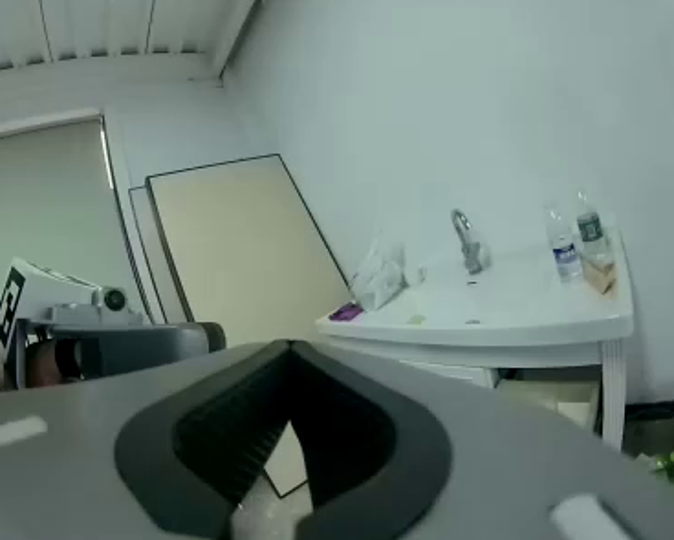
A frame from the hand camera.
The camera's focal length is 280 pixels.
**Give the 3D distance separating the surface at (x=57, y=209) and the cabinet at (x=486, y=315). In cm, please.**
232.7

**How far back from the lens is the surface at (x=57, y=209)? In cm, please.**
120.6

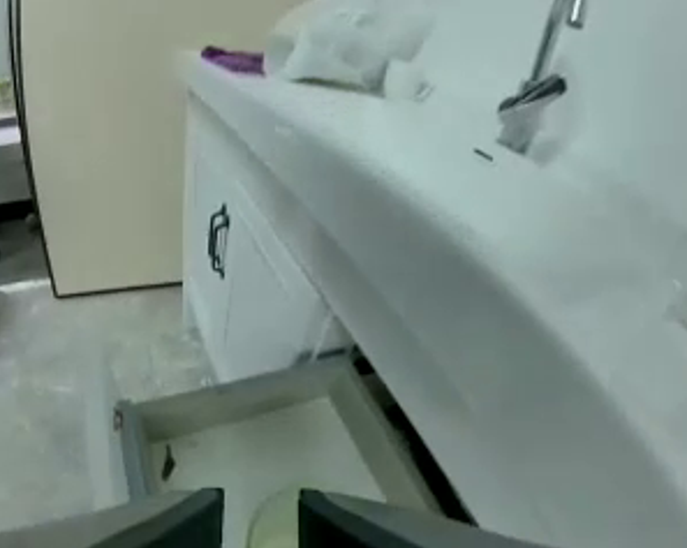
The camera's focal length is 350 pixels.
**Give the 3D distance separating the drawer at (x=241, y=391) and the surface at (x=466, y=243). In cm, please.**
24.2

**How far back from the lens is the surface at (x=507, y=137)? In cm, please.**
53.3

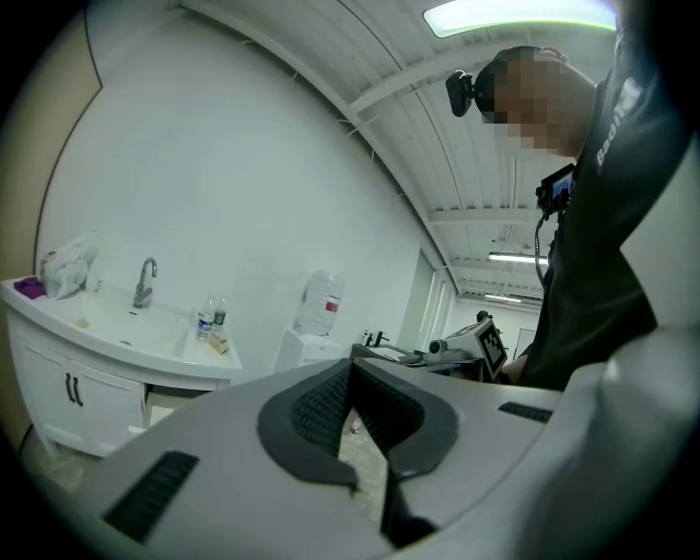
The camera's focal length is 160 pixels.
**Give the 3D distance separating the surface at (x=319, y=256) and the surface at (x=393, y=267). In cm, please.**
115.4

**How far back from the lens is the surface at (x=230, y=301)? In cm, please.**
86.1

